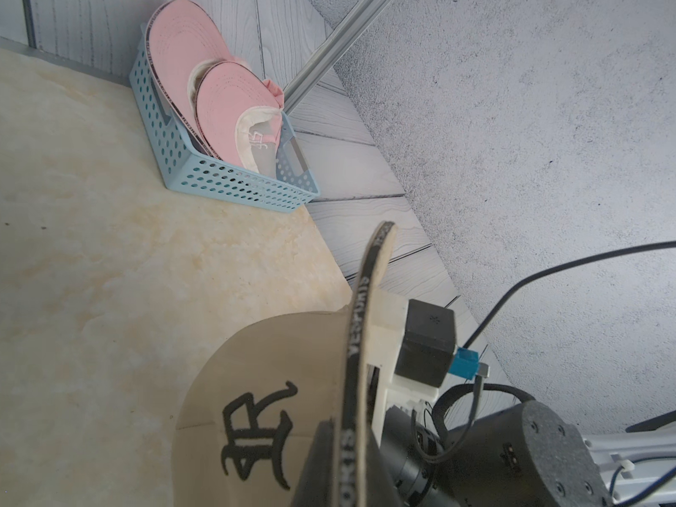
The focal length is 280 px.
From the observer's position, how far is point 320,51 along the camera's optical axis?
0.612 meters

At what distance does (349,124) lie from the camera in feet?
2.164

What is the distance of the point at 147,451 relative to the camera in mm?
243

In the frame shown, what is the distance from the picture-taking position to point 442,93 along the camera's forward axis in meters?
0.595

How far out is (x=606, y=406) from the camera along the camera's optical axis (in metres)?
0.575

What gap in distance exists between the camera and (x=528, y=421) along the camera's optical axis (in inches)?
5.78

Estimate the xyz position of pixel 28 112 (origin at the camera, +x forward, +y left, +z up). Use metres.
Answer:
(0.301, 0.322, 0.137)

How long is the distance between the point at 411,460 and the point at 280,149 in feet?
1.845

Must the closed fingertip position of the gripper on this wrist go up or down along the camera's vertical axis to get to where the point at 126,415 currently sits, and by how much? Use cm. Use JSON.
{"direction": "down", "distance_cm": 8.0}

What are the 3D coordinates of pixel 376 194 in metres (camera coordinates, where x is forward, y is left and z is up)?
(0.667, -0.089, 0.124)

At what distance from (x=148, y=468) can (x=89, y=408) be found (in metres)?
0.070

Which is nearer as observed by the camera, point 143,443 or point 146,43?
point 143,443

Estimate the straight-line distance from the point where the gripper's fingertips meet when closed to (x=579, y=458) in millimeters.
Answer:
150

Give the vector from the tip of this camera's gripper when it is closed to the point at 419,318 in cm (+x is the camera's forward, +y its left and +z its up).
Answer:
(4.5, -4.1, 2.5)

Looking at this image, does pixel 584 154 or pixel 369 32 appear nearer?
pixel 584 154

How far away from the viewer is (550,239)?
56.4 cm

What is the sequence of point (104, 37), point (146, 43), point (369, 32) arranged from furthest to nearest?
1. point (369, 32)
2. point (104, 37)
3. point (146, 43)

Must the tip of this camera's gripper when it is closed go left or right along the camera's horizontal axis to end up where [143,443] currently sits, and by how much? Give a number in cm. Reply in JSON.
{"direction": "left", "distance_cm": 17.4}

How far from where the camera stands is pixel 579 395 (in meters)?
0.593

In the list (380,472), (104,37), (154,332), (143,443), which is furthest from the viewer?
(104,37)

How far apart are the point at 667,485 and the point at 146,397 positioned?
43.7 cm

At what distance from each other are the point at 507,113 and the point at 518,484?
23.62 inches

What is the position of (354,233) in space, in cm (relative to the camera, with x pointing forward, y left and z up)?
(70.2, -4.0, 4.2)

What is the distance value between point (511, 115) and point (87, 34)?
66.4cm

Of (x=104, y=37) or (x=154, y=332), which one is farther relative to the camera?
(x=104, y=37)

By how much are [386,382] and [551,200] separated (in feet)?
1.931

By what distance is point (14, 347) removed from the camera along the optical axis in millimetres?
212
